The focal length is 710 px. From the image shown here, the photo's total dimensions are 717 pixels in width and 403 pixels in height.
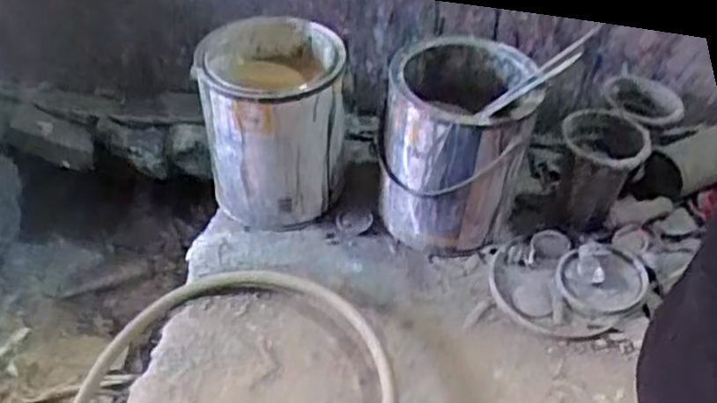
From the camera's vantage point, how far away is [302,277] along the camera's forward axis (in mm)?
785

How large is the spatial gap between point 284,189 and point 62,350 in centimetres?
45.0

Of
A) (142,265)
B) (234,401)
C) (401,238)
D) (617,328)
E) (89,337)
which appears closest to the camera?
(234,401)

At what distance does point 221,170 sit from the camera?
821 mm

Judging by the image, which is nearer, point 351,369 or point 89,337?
point 351,369

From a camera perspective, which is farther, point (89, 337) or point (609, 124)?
point (89, 337)

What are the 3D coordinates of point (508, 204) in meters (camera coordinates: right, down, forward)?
(0.174, 0.004, 0.821)

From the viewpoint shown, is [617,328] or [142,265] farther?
[142,265]

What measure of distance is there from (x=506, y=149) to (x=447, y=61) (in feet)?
0.524

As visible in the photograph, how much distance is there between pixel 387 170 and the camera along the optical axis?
80.0cm

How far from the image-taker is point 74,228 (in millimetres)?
1209

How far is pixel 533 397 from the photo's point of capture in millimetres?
706

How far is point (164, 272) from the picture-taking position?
117.5 centimetres

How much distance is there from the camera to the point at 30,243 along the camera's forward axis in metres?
1.166

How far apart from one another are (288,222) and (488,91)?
0.285 metres

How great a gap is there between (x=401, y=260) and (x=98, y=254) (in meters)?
0.619

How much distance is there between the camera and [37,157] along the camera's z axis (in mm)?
1119

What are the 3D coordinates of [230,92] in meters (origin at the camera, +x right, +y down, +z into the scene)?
(-0.133, -0.113, 0.737)

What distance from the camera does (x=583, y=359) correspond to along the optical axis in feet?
2.442

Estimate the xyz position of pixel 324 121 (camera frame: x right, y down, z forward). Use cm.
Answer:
(-3.8, -8.8, 78.6)

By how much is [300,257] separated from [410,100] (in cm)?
23.7

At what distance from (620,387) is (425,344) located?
0.200 m

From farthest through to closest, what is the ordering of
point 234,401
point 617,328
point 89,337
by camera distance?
point 89,337, point 617,328, point 234,401
